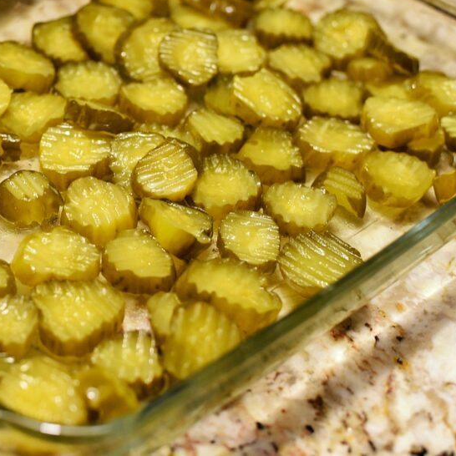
- How long is the crinkle-cut pickle chip at (x=231, y=291) please? Answer in centimetres.
- 2.9 centimetres.
